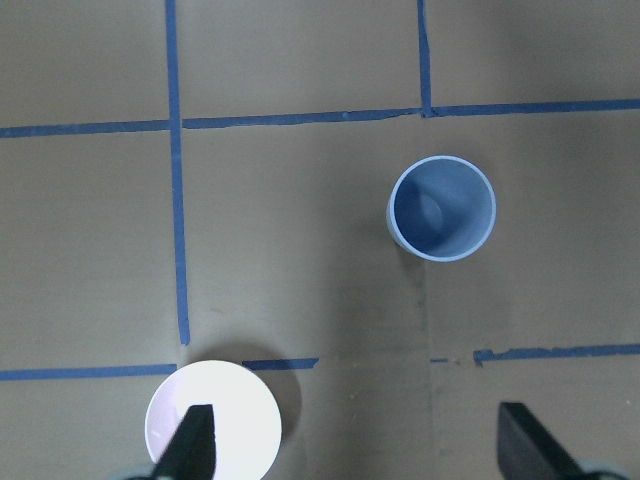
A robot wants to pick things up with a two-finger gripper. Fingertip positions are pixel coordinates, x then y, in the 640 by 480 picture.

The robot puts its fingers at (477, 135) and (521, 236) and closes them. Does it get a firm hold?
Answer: No

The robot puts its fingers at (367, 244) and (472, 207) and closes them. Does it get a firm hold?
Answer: No

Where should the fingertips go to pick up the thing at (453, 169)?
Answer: [[416, 158], [457, 261]]

